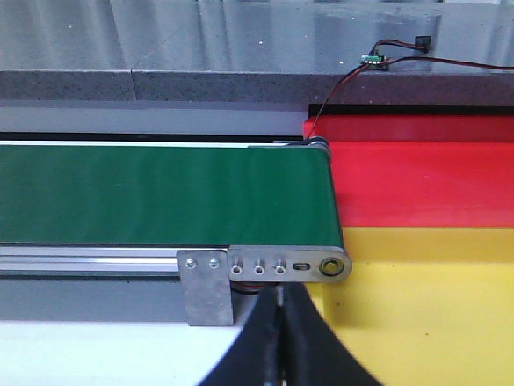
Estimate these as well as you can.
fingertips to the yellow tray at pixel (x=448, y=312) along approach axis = 7.0 in
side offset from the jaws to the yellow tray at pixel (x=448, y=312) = 4.8 in right
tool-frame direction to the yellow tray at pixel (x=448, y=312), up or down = down
